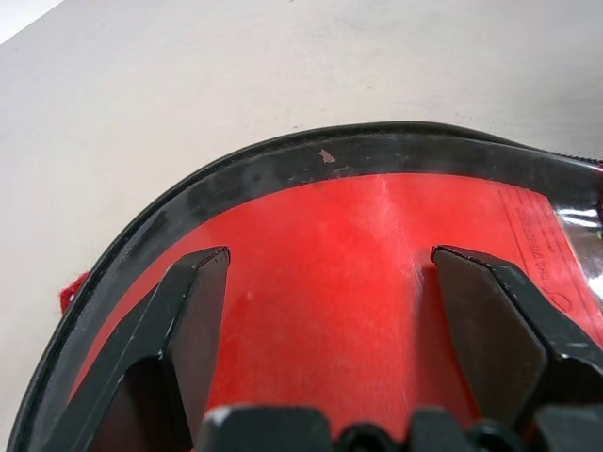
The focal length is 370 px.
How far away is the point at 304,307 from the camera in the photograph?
0.107 metres

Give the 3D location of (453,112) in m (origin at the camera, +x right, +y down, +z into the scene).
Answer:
(0.068, -0.052, 0.163)

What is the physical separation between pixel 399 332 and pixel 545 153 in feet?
0.265

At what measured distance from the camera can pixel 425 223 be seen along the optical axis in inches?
4.80

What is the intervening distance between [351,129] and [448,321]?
0.264ft

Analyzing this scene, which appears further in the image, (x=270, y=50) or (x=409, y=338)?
(x=270, y=50)

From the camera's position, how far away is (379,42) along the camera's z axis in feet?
0.722

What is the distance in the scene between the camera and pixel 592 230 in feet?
0.373

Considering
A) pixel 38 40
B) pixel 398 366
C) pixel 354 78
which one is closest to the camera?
pixel 398 366

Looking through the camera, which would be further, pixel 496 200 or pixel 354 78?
pixel 354 78

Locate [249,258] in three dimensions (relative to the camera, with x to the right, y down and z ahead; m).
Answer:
(-0.017, 0.009, 0.120)

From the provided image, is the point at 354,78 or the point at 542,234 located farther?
the point at 354,78

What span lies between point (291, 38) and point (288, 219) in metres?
0.176

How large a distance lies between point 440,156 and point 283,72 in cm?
12.4

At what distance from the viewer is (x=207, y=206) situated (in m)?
0.136

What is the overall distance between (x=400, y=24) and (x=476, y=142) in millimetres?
140

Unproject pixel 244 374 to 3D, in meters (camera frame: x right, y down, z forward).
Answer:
(-0.015, 0.038, 0.097)

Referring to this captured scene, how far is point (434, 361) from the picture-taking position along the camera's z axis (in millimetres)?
91

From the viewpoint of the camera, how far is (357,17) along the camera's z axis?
0.250 m

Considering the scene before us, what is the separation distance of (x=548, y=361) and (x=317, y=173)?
3.77 inches

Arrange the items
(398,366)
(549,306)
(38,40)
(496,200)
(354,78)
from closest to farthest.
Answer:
1. (549,306)
2. (398,366)
3. (496,200)
4. (354,78)
5. (38,40)

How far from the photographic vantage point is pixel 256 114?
0.645ft

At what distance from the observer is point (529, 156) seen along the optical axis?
12.4 cm
